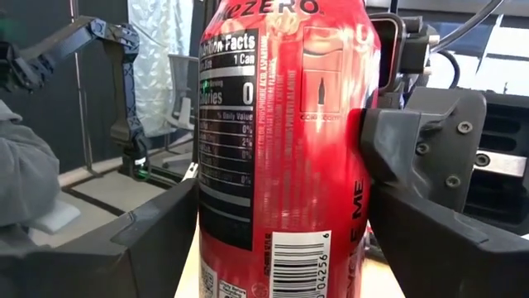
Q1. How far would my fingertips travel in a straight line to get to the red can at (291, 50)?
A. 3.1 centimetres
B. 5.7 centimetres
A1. B

